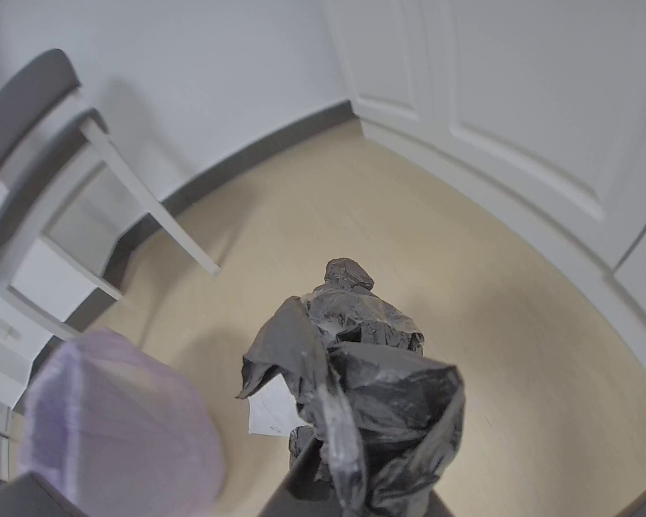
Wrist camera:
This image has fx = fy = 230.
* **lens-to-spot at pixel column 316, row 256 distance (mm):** 472
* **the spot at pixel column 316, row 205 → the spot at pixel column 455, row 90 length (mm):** 388
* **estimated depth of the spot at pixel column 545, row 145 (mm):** 211
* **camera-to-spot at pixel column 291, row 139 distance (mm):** 903
